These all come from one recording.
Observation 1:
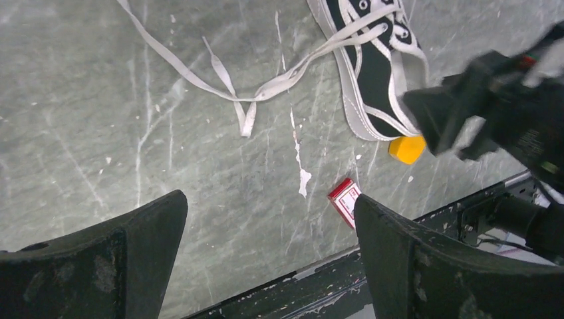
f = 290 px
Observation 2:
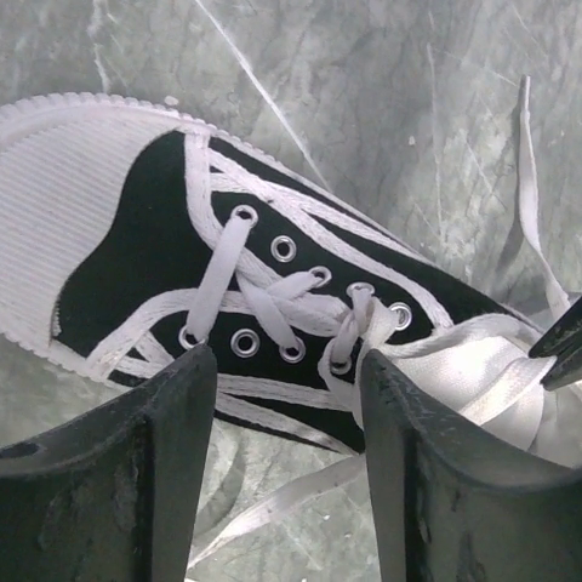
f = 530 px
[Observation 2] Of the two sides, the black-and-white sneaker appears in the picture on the left.
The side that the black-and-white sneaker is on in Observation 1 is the right.
